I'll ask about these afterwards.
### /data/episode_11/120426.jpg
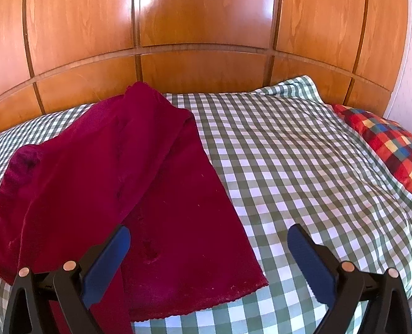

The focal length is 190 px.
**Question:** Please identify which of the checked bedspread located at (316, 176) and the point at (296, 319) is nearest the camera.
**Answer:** the point at (296, 319)

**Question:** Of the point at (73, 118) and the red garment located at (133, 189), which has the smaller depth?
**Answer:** the red garment located at (133, 189)

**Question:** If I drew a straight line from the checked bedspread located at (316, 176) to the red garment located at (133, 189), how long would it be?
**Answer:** about 293 mm

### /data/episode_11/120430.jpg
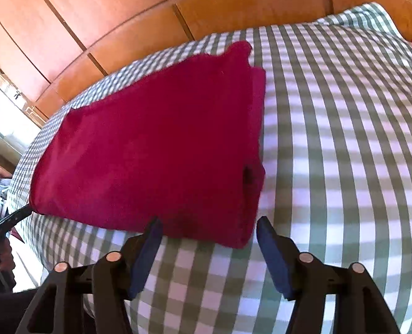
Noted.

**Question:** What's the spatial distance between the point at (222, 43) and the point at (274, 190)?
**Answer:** about 337 mm

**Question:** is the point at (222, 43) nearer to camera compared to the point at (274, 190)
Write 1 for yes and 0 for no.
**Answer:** 0

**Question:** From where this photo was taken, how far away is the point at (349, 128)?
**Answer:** about 165 mm

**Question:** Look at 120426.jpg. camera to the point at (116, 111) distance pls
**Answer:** about 339 mm

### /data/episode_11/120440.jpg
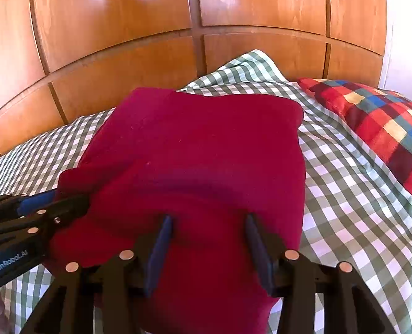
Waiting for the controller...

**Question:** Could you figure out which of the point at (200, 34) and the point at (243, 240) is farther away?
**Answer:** the point at (200, 34)

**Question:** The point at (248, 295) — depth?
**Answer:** about 83 mm

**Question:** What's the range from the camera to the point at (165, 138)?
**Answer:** about 153 mm

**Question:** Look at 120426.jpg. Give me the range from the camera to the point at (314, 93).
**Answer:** about 586 mm

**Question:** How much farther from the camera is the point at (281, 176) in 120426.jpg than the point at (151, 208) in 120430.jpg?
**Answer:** 111 mm

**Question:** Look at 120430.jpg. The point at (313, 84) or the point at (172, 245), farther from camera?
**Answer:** the point at (313, 84)

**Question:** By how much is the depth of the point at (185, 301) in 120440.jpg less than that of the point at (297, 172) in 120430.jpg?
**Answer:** 86 mm

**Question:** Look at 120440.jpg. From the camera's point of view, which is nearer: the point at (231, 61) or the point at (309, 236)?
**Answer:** the point at (309, 236)

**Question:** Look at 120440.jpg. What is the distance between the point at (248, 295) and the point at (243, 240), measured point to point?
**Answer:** about 33 mm

